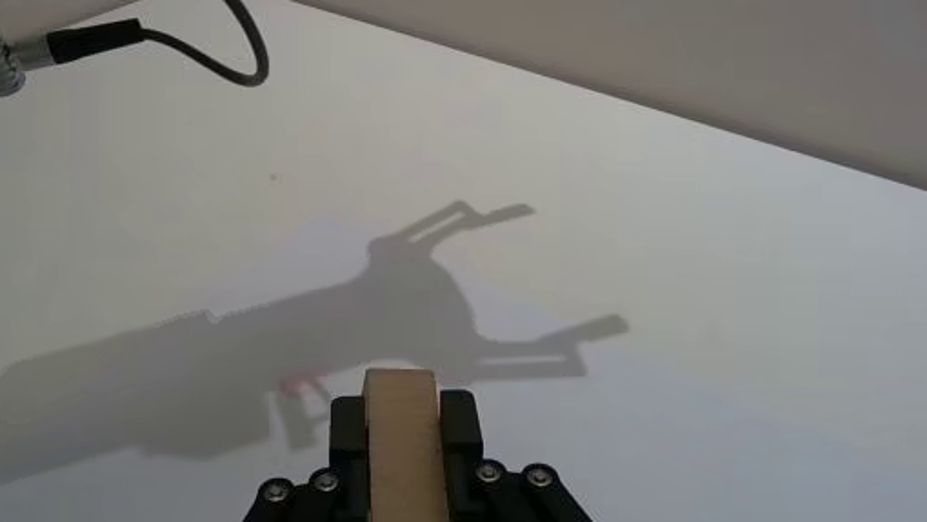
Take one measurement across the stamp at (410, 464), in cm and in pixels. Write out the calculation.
True size ≈ 1.6 cm
Edge pixels: (369, 466), (442, 463)
Apparent size = √((442 - 369)² + (466 - 463)²) = 73 px
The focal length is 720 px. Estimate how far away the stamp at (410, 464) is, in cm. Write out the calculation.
Depth = focal length · true size / apparent size = 720 · 1.6 / 73 = 15.8 cm
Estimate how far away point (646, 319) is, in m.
0.311
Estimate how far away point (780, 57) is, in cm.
38.2
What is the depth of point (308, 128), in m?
0.460
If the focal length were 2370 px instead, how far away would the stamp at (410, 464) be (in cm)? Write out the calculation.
Depth = focal length · true size / apparent size = 2370 · 1.6 / 73 = 51.9 cm
